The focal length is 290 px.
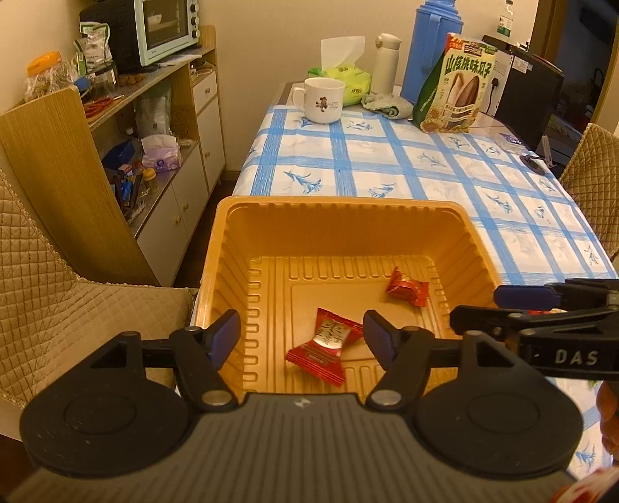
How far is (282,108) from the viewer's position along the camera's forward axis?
1.981 ft

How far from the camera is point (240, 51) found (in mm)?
1074

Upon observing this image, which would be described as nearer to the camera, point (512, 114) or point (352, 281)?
point (352, 281)

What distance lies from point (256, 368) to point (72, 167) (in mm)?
657

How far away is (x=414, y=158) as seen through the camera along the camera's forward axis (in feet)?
1.60

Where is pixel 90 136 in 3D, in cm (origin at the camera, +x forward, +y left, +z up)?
(46.8, 45.7, 23.3)

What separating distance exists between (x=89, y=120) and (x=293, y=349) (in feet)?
2.11

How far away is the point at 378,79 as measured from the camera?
2.298 ft

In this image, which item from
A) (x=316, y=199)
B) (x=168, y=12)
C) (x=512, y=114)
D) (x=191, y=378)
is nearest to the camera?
(x=191, y=378)

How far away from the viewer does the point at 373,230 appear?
0.30m

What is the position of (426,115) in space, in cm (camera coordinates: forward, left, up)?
(54.3, -27.4, 28.2)

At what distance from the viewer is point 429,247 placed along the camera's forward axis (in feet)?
1.05

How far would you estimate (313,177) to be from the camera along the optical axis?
42.7 centimetres

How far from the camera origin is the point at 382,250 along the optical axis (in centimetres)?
31.9

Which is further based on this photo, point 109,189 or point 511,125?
point 511,125

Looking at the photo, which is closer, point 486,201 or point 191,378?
point 191,378

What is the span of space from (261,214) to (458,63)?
53.2 cm

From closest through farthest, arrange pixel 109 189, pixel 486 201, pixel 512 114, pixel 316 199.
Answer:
pixel 316 199 < pixel 486 201 < pixel 109 189 < pixel 512 114

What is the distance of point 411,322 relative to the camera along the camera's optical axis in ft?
0.88

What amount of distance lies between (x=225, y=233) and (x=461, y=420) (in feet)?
0.78

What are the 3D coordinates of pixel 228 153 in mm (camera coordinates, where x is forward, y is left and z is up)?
(1477, 396, 493)

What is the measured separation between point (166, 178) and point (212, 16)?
0.79 metres

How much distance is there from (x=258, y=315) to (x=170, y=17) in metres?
1.12
